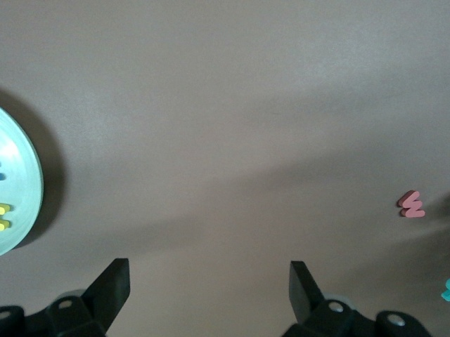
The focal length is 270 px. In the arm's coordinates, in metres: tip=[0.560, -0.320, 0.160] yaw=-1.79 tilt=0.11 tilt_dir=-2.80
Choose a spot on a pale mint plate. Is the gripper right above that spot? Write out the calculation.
Pale mint plate: pixel (21, 171)
Spot straight below the gripper: (210, 198)
Error right in the image ≈ -0.210 m
Error up in the image ≈ 0.041 m
Image right, in the arm's axes = (cos(yaw), sin(yaw)) = (cos(-1.79), sin(-1.79)) = (-0.217, -0.976)
Image up, in the arm's axes = (-sin(yaw), cos(yaw)) = (0.976, -0.217)
Move = error right × image right + error up × image up = -0.210 × (-0.217, -0.976) + 0.041 × (0.976, -0.217) = (0.086, 0.196) m
New position = tip + move = (0.560, -0.320) + (0.086, 0.196) = (0.646, -0.124) m
Distance to move = √(0.086² + 0.196²) = 0.214 m
Lined up (within 0.02 m)? 0.214 ≥ 0.02, so no
